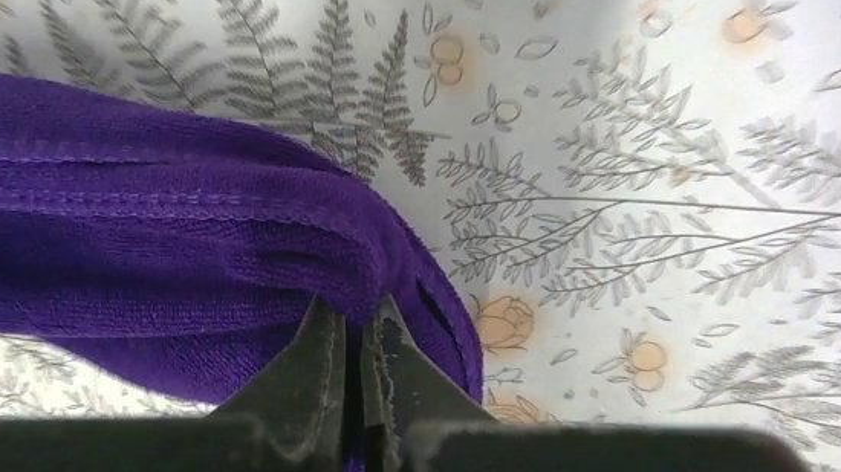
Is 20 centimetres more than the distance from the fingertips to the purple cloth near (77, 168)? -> Yes.
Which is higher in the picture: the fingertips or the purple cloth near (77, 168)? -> The purple cloth near (77, 168).
